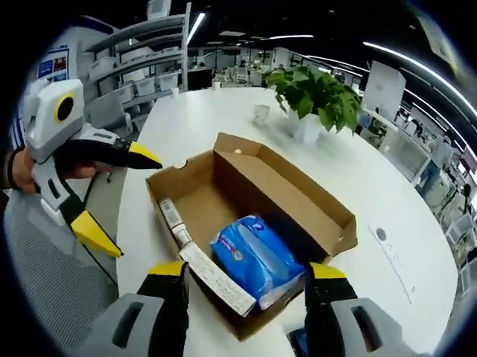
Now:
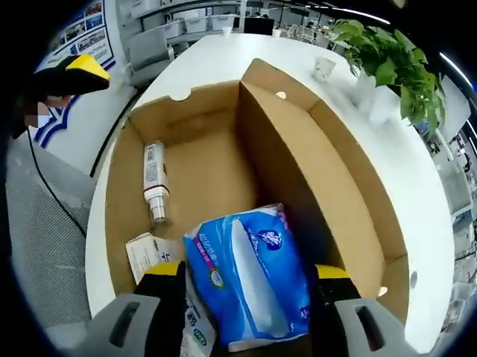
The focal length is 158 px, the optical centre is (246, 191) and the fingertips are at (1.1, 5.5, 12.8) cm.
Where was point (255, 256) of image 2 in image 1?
[255, 236]
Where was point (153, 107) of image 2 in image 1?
[163, 175]
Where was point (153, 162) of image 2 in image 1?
[171, 210]
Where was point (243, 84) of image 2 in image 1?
[216, 151]
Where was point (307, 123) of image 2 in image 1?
[259, 163]
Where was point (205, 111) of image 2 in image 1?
[195, 172]
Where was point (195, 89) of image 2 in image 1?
[189, 159]
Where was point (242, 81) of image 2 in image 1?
[215, 149]
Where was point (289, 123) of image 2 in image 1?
[248, 167]
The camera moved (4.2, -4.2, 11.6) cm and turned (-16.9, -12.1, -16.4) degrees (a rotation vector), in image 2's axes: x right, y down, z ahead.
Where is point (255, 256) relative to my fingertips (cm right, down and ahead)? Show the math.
Same point in image 1: (255, 236)
Lens distortion: small
Corrected for the turn = (255, 236) rotated by (16.9, 12.1, 16.4) degrees = (282, 195)
Shift in y = 195 - 256 = -61 px
Pixels from centre = 195 - 191 = 4 px
Depth = (focal length * move down - pixels from centre * move ahead) / shift = (158 * (-4.2) - 4 * 11.6) / (-61) = (-663.6 - 46.4) / (-61) = -710 / (-61) = 11.6 cm
Right of the camera: about 0.7 cm
Down from the camera: about 5.1 cm
Offset = (right, down, depth) - fingertips = (0.7, 5.1, 11.6) - (1.1, 5.5, 12.8) = (-0.4, -0.4, -1.2) cm
Between the fingers? yes
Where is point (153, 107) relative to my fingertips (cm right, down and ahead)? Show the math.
Same point in image 1: (163, 175)
Lens distortion: too large to triangulate
Depth: about 14.8 cm
Right of the camera: about -11.4 cm
Down from the camera: about -10.3 cm
Offset = (right, down, depth) - fingertips = (-11.4, -10.3, 14.8) - (1.1, 5.5, 12.8) = (-12.5, -15.8, 2.0) cm
Between the fingers? no
